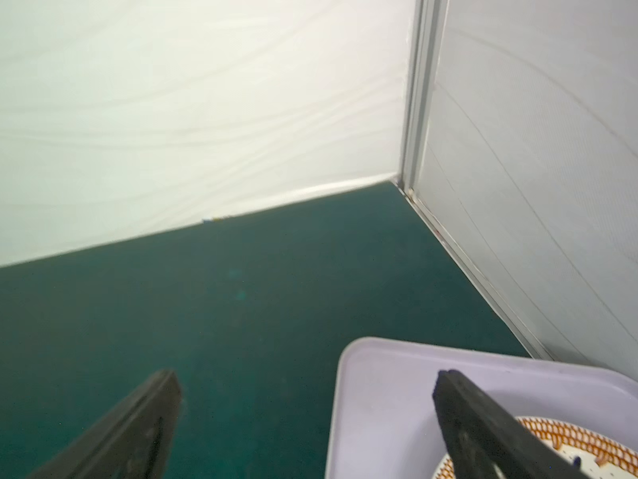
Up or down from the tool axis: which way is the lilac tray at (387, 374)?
Down.
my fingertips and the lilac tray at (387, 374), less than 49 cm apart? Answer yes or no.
Yes.
